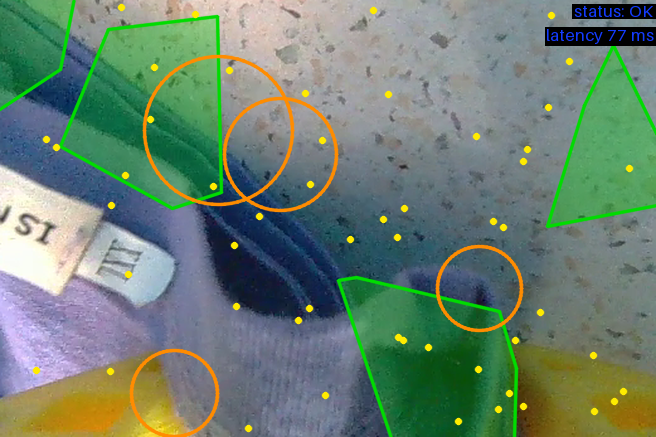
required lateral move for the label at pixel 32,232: Left.
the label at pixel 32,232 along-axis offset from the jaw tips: 0.8 cm.
